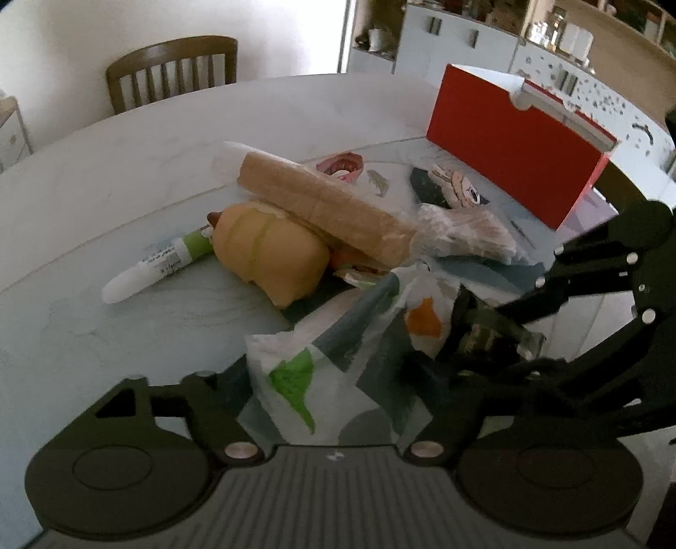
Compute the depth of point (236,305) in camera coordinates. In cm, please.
About 17.9 centimetres.

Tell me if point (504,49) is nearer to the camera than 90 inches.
Yep.

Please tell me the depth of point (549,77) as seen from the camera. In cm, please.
About 119.3 centimetres.

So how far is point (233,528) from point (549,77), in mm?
About 2084 millimetres.

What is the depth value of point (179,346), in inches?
About 6.2 inches.

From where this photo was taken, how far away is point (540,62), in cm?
About 118.6 centimetres.

